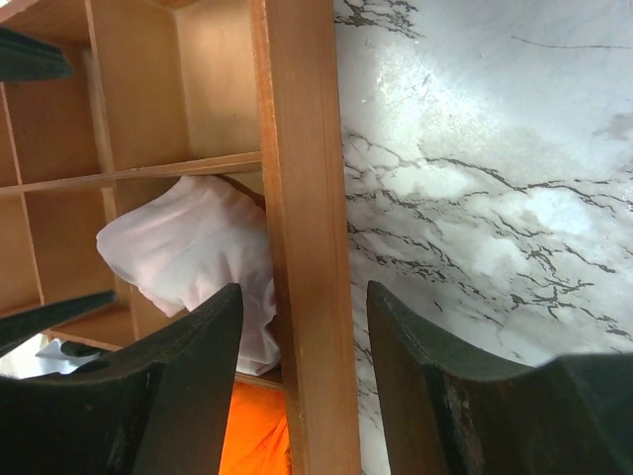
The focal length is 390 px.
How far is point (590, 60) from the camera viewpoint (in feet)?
0.398

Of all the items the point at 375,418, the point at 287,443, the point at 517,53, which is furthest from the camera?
the point at 375,418

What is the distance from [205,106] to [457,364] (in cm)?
17.9

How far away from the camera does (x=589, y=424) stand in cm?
3.1

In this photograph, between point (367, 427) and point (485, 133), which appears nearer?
point (485, 133)

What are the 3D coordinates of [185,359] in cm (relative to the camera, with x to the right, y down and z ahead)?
(-2.9, 2.6, 8.4)

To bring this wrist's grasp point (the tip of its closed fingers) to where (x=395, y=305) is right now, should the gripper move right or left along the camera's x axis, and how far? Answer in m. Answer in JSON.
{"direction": "right", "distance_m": 0.028}

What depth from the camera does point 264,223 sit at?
15.9cm

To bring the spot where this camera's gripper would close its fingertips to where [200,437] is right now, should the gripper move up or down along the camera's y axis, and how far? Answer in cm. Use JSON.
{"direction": "down", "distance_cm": 2.8}

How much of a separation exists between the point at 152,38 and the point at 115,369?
173 mm

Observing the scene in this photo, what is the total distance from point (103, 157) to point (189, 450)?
0.217 m

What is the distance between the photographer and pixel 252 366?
0.149m

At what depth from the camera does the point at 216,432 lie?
0.106 m

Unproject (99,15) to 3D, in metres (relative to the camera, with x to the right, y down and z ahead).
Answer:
(-0.093, -0.095, 0.163)

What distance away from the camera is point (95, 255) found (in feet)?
0.811

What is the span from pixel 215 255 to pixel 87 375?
0.086m

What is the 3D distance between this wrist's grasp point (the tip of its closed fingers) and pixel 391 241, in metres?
0.043

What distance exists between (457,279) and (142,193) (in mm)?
145

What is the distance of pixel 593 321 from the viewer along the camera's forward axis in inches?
5.22

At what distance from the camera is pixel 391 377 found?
96 mm

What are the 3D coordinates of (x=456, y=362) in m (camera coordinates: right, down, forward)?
(0.025, 0.023, 0.072)

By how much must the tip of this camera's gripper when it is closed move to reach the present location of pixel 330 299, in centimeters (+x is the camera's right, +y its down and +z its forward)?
(1.1, 0.5, 0.9)

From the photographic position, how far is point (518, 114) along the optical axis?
0.437 ft

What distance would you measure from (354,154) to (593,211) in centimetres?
8.9

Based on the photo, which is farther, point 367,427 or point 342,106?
point 367,427

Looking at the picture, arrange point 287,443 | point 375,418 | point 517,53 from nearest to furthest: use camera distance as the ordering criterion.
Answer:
1. point 517,53
2. point 287,443
3. point 375,418

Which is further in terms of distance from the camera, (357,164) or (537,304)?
(357,164)
